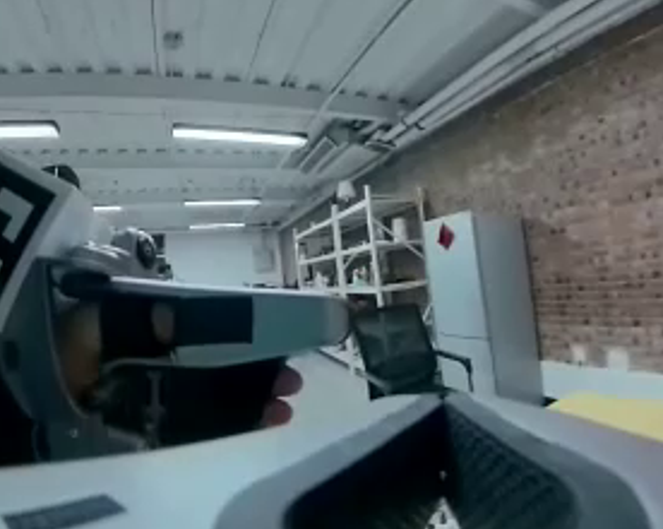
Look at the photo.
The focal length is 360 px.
Input: Could you figure out which of the spot @ (x=661, y=426) and the spot at (x=229, y=70) is farther away?
Output: the spot at (x=229, y=70)
Input: Give me the range from the camera to the spot at (x=227, y=107).
Output: approx. 2.96 m
Input: Identify whichever of the spot at (x=296, y=10) and the spot at (x=608, y=169) lies farther from the camera.
Output: the spot at (x=296, y=10)
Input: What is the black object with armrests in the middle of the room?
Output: It is an office chair.
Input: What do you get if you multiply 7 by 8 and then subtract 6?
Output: You get 50.
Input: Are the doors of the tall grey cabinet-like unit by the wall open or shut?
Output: Shut
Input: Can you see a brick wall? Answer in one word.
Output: Yes
